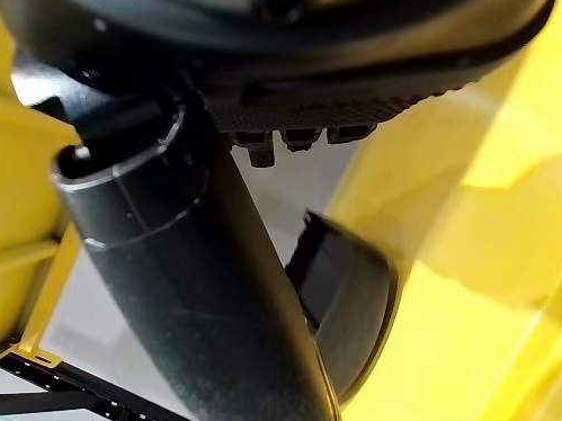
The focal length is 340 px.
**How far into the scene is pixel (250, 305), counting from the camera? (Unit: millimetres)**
The depth is 64mm.

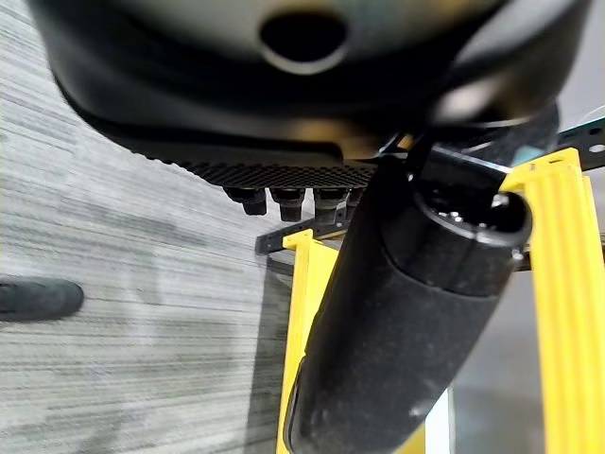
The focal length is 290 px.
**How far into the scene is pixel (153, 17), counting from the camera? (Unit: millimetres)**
The depth is 42mm.

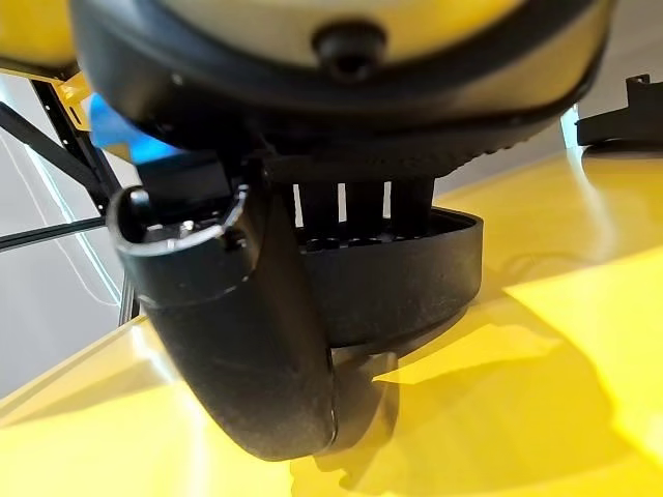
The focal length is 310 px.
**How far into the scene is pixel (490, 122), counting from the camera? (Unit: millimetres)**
The depth is 55mm.

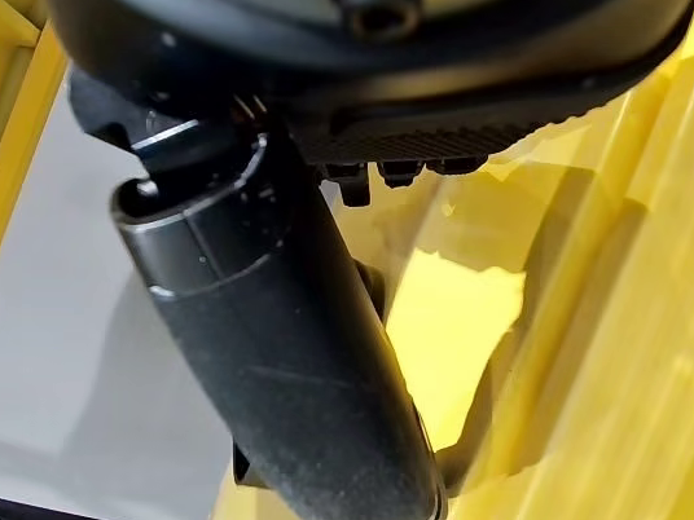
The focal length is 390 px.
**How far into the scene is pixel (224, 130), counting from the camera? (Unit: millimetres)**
The depth is 54mm.

